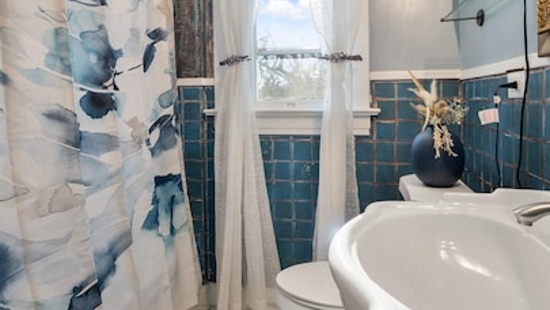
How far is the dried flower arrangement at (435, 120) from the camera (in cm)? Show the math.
Opposite edges: (412, 73), (446, 154)
Physical span ≈ 34.8 cm
Span in pixels = sqrt((446 - 412)^2 + (154 - 73)^2) = 88 px
Focal length ≈ 360 px
Distance = focal length * physical span / span in pixels = 360 * 34.8 / 88 = 142.4 cm
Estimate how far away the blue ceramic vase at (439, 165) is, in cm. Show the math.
Opposite edges: (430, 124), (430, 187)
Physical span ≈ 23.9 cm
Span in pixels = 187 - 124 = 63 px
Distance = focal length * physical span / span in pixels = 360 * 23.9 / 63 = 136.6 cm
